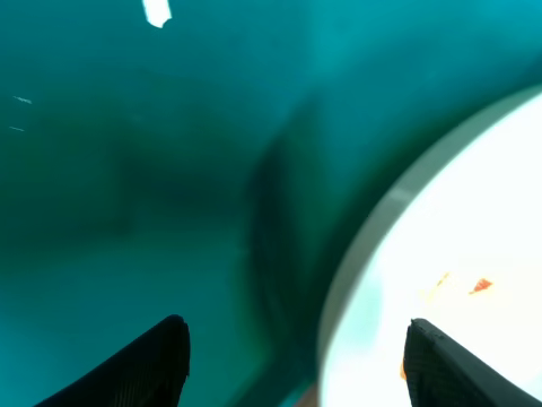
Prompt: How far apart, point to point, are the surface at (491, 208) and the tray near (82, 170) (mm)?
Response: 143 mm

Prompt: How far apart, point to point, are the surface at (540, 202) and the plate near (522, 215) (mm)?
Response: 10 mm

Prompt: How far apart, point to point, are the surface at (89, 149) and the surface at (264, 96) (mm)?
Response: 53 mm

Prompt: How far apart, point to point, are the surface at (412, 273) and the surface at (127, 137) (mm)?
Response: 107 mm

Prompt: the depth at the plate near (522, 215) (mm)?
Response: 143 mm

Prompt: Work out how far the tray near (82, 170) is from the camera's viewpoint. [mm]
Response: 110 mm

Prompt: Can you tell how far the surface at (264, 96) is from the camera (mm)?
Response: 113 mm

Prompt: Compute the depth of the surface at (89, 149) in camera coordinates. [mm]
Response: 109 mm

